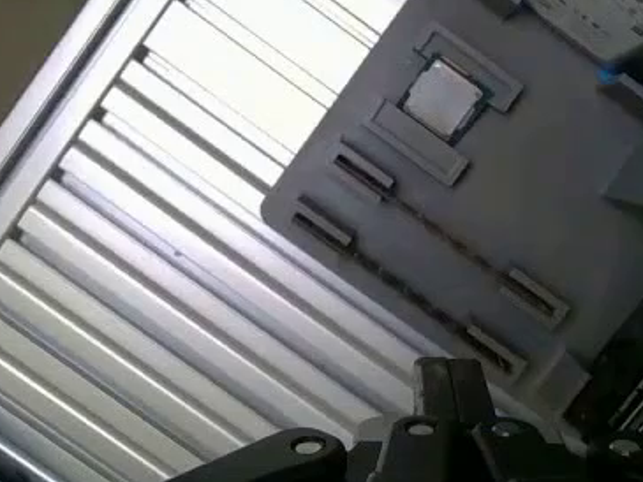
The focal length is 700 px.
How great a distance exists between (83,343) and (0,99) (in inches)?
34.55

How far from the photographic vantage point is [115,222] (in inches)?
15.38

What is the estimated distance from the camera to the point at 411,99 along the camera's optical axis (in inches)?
13.80

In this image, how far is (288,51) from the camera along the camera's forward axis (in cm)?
36.7

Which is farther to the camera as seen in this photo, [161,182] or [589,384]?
[161,182]

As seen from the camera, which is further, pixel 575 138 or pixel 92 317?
pixel 92 317

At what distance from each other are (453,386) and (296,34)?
25.9 cm

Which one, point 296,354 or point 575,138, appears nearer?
point 575,138

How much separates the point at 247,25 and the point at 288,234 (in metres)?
0.113

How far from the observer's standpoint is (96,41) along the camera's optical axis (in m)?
0.376

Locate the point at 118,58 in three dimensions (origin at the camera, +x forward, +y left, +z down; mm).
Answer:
(375, 107, -97)

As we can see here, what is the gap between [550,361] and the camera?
14.44 inches

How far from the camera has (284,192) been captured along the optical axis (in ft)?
1.213

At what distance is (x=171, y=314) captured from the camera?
1.290ft

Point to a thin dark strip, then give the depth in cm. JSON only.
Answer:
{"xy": [448, 238], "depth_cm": 36.3}

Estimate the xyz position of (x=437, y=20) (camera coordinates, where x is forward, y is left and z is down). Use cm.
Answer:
(34.9, -6.0, -11.4)

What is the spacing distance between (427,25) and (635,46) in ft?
0.346

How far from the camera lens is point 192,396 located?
0.398 m
